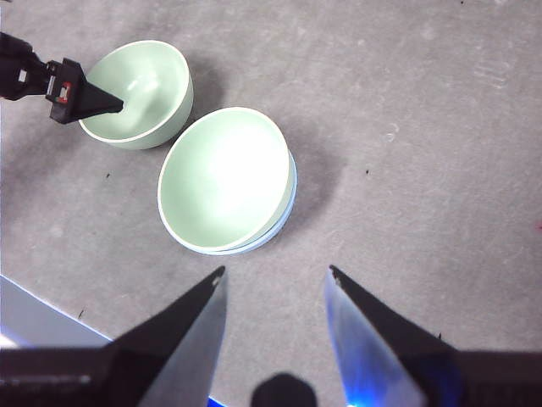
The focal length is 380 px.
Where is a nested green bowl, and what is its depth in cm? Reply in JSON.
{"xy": [224, 178], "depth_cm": 40.9}
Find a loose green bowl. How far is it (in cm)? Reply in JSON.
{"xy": [140, 94], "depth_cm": 48.0}
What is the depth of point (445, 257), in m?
0.34
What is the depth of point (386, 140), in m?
0.40
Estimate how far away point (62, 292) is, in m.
0.41
